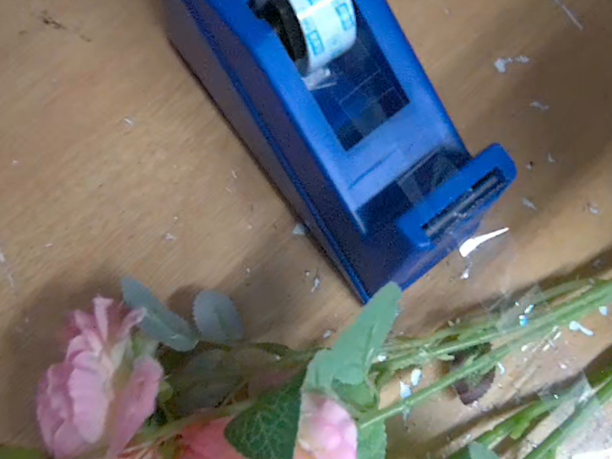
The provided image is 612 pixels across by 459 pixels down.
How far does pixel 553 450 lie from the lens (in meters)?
0.240

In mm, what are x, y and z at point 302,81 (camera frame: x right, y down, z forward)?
(-2, -47, 201)

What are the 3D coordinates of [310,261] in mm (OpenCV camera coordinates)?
(1, 14, 247)

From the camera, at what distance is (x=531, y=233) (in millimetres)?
263

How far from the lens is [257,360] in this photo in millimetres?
233

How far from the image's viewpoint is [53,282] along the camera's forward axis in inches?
9.10

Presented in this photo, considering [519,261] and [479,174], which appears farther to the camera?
[519,261]

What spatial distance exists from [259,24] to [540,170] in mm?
146

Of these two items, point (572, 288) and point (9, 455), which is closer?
point (9, 455)

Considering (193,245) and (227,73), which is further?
(193,245)

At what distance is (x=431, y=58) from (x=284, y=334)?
138 millimetres

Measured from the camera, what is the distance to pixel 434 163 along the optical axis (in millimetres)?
203

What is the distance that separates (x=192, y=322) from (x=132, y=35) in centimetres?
12.9

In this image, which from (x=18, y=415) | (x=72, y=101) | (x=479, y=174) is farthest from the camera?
(x=72, y=101)

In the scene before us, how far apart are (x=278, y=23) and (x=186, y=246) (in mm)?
93

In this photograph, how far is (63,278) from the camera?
0.232 metres

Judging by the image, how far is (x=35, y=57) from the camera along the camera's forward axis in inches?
10.07

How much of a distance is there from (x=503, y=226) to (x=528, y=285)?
26 millimetres

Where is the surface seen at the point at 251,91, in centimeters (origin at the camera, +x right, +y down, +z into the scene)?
(-2.1, -4.7, 21.3)

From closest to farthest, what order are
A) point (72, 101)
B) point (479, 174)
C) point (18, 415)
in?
point (479, 174) < point (18, 415) < point (72, 101)

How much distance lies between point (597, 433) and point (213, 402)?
6.28 inches

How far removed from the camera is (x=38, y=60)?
256 mm

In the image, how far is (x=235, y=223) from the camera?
0.247 m
